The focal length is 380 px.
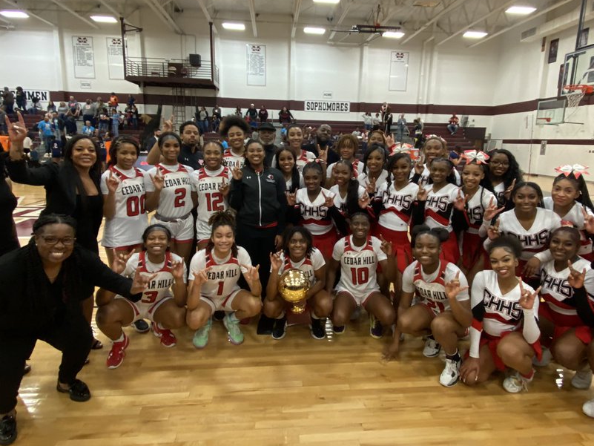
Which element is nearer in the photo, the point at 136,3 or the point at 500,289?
the point at 500,289

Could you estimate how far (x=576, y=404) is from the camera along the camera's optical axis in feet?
8.64

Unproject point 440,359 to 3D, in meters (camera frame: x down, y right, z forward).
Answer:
(1.10, 1.17, 3.14)

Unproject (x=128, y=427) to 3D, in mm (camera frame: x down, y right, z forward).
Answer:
(1220, -1002, 2403)

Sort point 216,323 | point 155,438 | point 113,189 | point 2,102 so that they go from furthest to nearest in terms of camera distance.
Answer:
point 2,102
point 216,323
point 113,189
point 155,438

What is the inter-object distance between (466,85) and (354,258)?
73.4 ft

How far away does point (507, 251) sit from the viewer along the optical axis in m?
2.55

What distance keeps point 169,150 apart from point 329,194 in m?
1.58

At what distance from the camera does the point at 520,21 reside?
15842mm

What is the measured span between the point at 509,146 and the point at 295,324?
71.4 feet

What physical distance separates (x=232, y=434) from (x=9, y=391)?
1299 millimetres

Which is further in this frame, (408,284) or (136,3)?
(136,3)

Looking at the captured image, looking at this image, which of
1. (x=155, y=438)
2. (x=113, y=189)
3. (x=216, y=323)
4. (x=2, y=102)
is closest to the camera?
(x=155, y=438)

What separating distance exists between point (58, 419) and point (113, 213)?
1506 millimetres

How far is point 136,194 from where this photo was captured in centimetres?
339

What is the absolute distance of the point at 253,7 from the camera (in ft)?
50.0

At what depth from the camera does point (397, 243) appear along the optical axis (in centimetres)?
371

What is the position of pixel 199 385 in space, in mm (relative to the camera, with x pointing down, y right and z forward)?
(1144, -686, 2811)

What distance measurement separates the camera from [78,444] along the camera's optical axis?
89.5 inches

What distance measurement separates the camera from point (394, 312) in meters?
3.39

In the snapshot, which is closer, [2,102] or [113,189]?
[113,189]

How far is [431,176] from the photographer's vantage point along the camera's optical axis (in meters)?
3.64

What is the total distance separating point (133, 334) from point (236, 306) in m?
1.01
